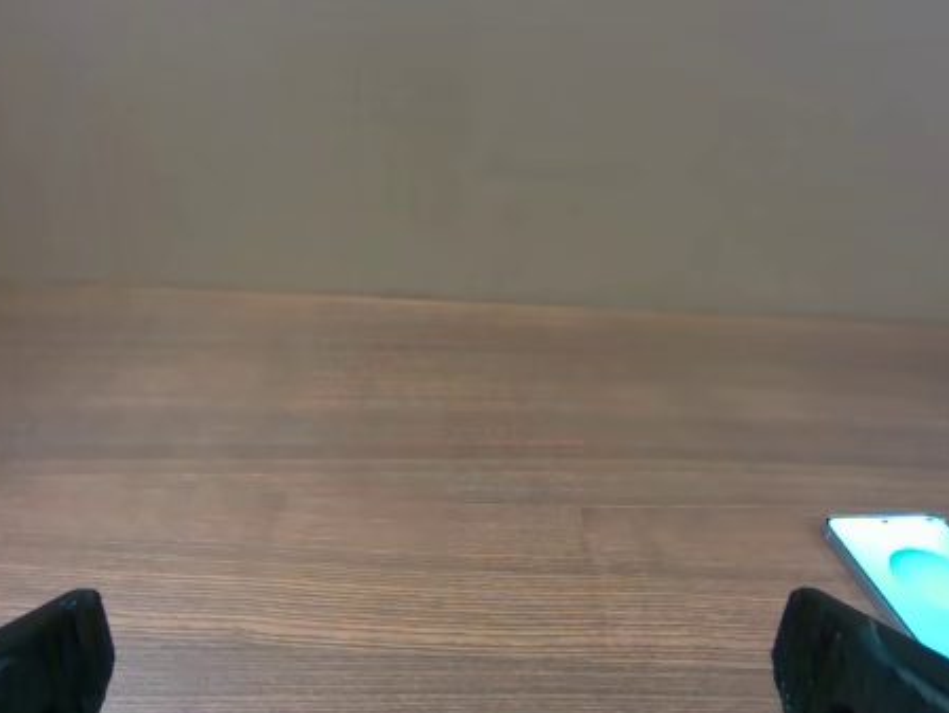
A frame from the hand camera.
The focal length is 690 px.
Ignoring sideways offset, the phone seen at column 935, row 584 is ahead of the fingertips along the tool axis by 18.6 cm.
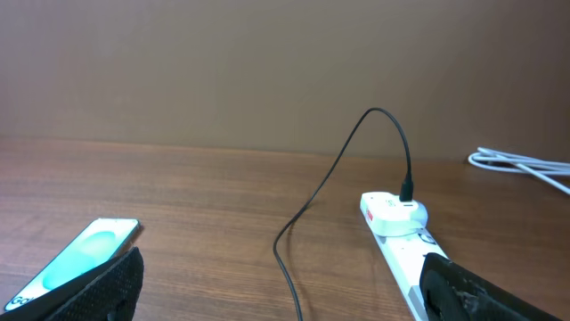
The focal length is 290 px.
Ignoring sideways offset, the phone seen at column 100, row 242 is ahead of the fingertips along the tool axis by 21.6 cm.
